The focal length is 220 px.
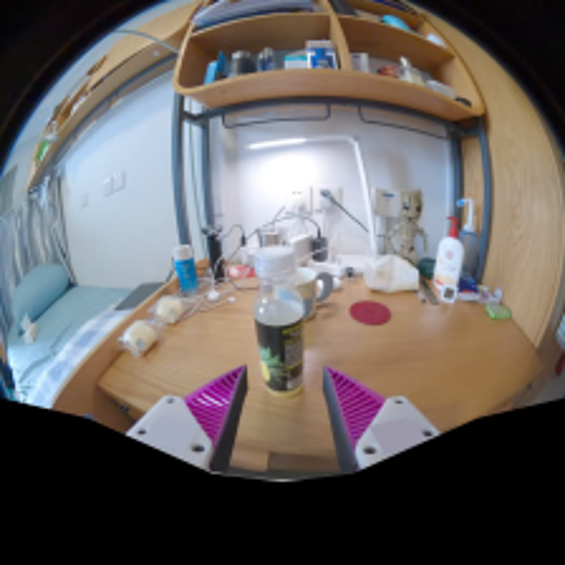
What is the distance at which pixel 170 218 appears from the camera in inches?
35.20

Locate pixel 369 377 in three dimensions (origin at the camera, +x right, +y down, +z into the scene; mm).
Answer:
(173, 194, 392)

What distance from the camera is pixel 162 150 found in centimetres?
77.1

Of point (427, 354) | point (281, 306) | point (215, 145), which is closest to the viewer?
point (281, 306)

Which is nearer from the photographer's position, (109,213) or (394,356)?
(394,356)

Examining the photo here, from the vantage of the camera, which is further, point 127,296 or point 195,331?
point 127,296

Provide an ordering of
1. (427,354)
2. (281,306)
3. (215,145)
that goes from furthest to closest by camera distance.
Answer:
(215,145) → (427,354) → (281,306)

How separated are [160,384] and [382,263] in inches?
30.02

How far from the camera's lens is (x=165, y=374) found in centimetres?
40.0

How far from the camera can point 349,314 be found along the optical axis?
612 millimetres

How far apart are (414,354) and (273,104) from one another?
92.0cm

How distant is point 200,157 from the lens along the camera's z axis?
2.466ft

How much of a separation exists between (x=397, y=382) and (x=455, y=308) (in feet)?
1.39

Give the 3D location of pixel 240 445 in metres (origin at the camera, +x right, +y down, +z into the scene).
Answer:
(-0.068, 0.260, 0.272)

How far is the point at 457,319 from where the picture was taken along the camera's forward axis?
52.3cm

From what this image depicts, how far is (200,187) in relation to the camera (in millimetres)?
801

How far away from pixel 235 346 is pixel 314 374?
195 mm

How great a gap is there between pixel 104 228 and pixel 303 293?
118.6cm

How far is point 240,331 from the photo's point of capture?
0.55 metres

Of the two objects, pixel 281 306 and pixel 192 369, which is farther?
pixel 192 369

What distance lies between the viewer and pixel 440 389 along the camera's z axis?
1.048ft

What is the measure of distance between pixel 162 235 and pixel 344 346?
0.92 m

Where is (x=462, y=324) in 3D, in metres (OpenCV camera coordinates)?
(0.550, 0.132, 0.495)
